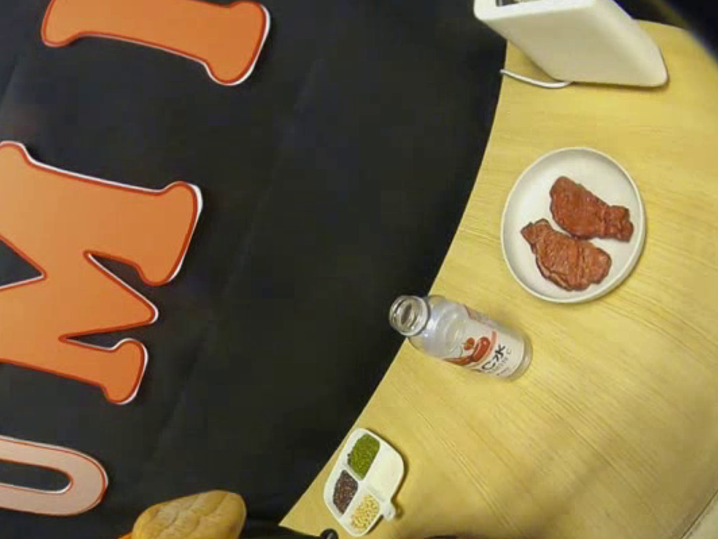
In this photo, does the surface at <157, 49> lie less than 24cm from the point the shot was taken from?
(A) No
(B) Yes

A

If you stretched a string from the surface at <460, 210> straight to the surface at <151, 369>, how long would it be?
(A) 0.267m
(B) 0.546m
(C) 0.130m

B

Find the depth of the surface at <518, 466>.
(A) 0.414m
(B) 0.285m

A

